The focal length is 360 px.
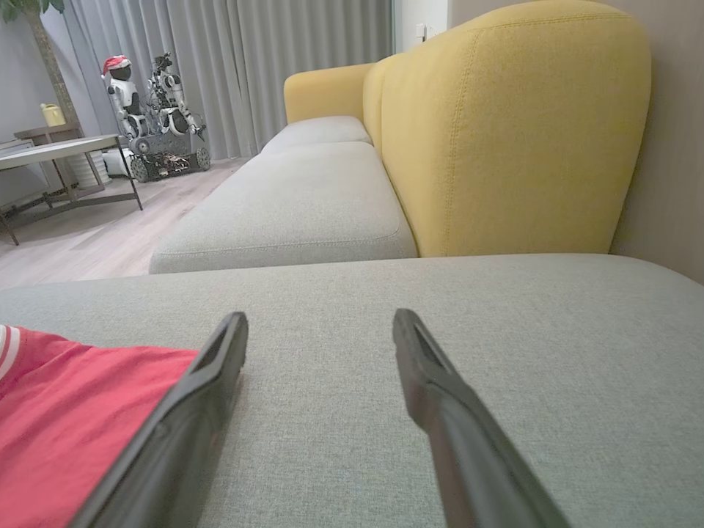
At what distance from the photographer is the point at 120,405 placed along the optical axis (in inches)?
9.39

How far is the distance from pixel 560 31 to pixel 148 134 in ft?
12.200

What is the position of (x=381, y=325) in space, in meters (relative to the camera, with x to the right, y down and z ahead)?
(0.029, 0.061, 0.362)

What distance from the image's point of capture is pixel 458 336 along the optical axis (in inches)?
13.56

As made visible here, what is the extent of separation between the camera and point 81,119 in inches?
130.00

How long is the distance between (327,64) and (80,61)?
2476 mm

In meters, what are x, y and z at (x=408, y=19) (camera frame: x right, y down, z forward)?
(0.373, -1.655, 2.596)

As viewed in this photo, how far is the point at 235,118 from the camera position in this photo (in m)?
3.718

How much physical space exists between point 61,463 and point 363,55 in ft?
12.926

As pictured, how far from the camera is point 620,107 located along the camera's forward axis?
22.09 inches

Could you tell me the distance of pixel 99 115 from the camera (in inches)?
143.58

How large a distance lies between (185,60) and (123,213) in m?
2.030

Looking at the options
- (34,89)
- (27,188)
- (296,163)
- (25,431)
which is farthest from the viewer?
(34,89)

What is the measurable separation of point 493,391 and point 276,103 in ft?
12.809

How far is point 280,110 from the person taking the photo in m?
3.715

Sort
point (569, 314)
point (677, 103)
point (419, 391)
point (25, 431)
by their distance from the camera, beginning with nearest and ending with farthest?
1. point (419, 391)
2. point (25, 431)
3. point (569, 314)
4. point (677, 103)

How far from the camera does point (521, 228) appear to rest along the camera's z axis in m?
0.635

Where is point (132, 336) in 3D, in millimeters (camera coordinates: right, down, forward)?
(-241, 79, 367)

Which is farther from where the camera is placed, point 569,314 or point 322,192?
point 322,192

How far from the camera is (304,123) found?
2554mm

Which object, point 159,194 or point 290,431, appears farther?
point 159,194

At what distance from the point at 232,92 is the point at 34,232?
231.1 centimetres

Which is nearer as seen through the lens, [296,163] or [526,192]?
[526,192]
